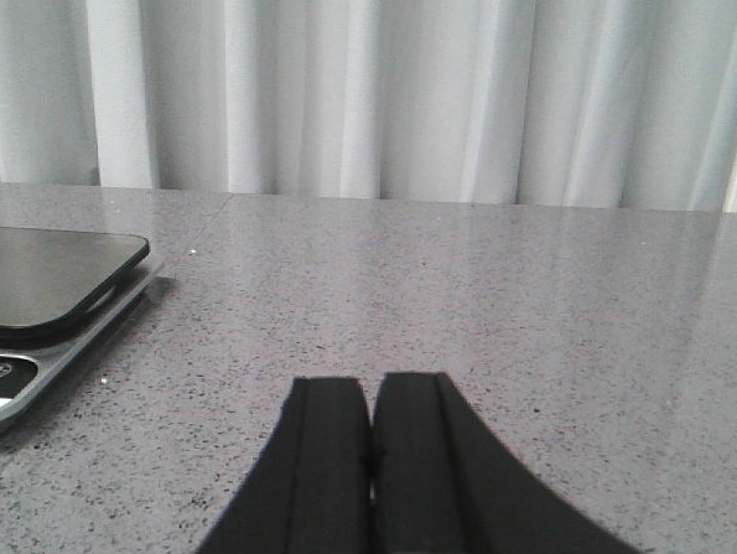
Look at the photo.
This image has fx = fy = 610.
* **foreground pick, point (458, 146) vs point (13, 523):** point (13, 523)
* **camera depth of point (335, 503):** 7.5 centimeters
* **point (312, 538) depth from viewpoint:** 7.0 centimeters
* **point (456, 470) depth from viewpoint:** 8.1 centimeters
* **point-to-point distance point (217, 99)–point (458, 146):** 28.2 centimeters
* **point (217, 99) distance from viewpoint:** 68.5 centimeters
